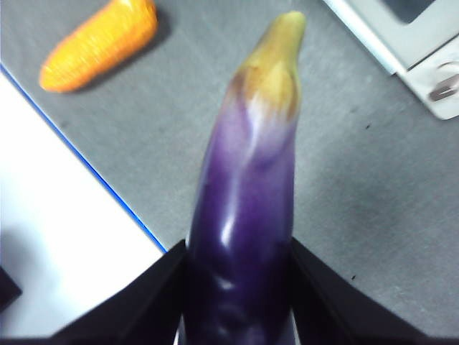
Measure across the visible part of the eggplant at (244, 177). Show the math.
Real size ~ 2.7 cm
Endpoints: (201, 175), (293, 180)
Apparent size = sqrt((293 - 201)**2 + (180 - 175)**2) = 92 px
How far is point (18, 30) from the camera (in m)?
0.355
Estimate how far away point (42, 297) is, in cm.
32.7
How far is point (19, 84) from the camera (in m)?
0.350
